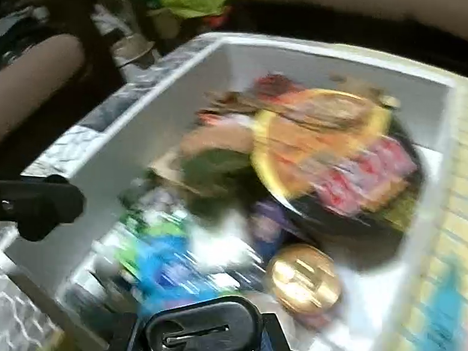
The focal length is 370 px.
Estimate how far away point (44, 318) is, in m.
0.393
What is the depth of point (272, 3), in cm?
104.2
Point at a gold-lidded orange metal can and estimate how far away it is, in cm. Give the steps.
Pixel: (304, 279)
Opposite edges: (285, 307), (330, 258)
Size in pixels = sqrt((330 - 285)^2 + (307 - 258)^2) = 67 px
Actual size: about 4.9 cm
Distance from the camera = focal length * actual size / size in pixels = 370 * 4.9 / 67 = 27.1 cm
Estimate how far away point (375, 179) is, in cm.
29.2
